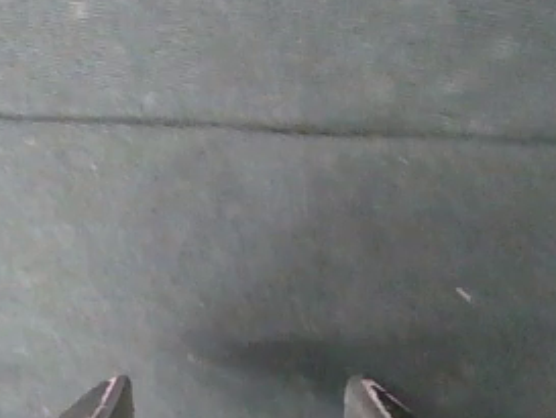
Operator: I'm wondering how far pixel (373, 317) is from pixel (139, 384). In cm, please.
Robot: Close to 5.9 cm.
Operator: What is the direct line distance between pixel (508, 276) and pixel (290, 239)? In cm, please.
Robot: Best guess: 3.8 cm.
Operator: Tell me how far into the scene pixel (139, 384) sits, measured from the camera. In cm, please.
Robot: 17.3 cm, roughly.
